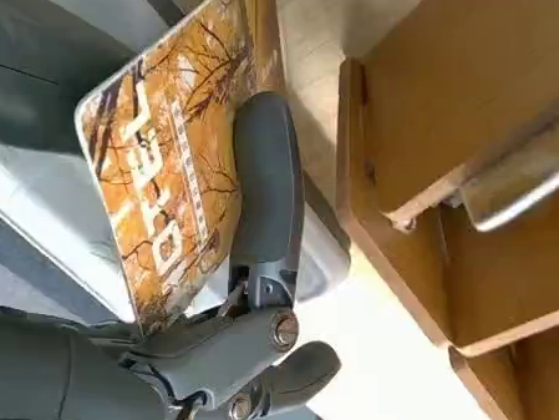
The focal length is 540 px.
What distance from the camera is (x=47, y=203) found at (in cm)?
15.4

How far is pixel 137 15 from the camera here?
0.126m

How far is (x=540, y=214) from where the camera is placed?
11.2 centimetres

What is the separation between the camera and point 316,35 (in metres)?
0.153

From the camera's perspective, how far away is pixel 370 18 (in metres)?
0.148

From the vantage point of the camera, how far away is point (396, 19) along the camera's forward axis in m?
0.148

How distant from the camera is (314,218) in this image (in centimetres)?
14.9

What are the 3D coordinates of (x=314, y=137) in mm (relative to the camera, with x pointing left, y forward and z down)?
(-10, 169, -22)

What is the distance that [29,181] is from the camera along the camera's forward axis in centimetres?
15.0

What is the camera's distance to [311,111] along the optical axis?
0.166m
